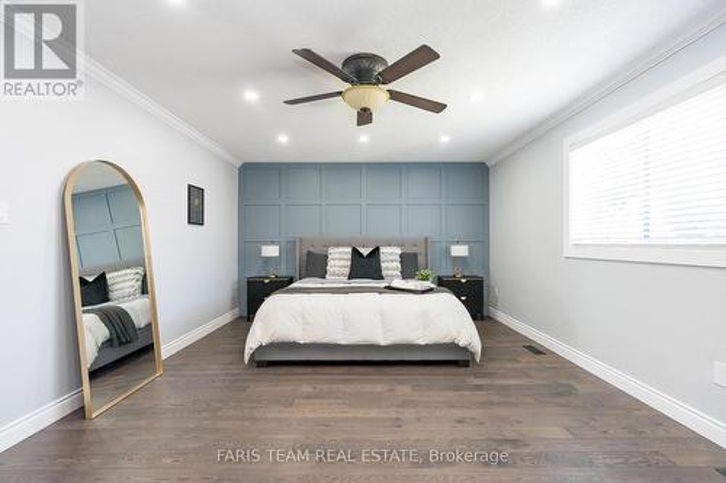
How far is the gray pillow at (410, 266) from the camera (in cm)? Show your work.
Edge pixels: (409, 252), (409, 278)
Actual size ~ 39.8 cm
Size in the image = 278 - 252 = 26 px
Focal length ~ 340 px
Depth = focal length * actual size / size in the image = 340 * 39.8 / 26 = 520.5 cm
